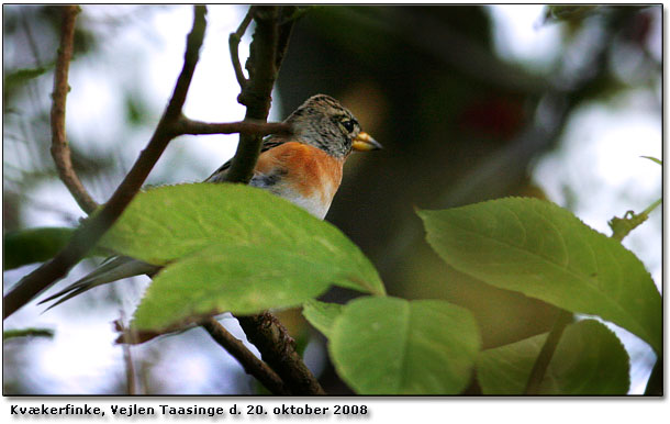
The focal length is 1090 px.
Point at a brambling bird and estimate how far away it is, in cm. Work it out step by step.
Position in the image: (274, 174)
Edges: (53, 305), (359, 124)
Size in the image = √((359 − 53)² + (305 − 124)²) = 356 px
Physical size ≈ 13.3 cm
Distance = focal length × physical size / size in the image = 1090 × 13.3 / 356 = 40.7 cm
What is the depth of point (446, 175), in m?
0.507
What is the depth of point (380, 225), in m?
0.506
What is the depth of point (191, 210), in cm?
17.9
